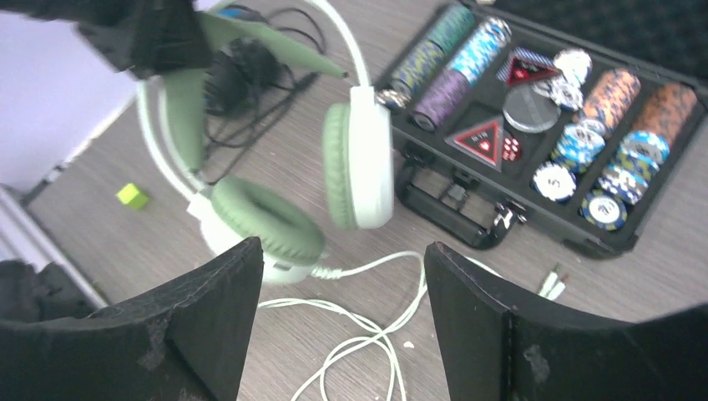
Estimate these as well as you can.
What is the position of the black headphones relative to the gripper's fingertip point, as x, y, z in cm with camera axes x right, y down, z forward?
-14.3, -20.3, 35.0
